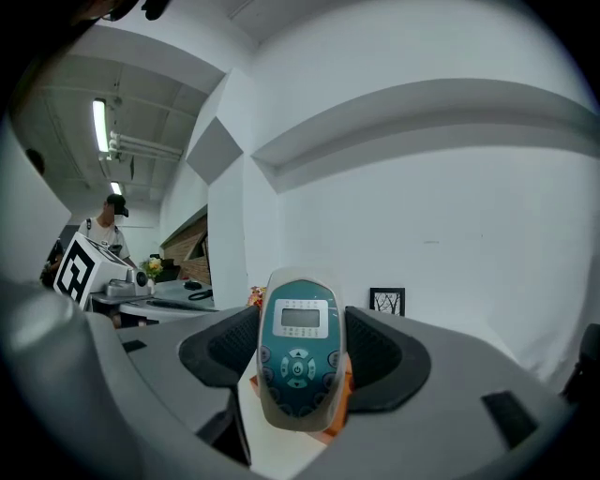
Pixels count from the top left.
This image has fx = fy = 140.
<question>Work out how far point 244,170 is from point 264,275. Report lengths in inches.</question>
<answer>17.6 in</answer>
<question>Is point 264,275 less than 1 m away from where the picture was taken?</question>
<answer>yes</answer>
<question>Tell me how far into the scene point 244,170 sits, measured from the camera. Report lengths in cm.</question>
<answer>53.1 cm</answer>
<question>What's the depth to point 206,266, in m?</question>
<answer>1.247 m</answer>
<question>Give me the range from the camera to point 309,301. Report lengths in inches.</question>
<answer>3.4 in</answer>
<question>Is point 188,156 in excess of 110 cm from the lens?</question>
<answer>no</answer>
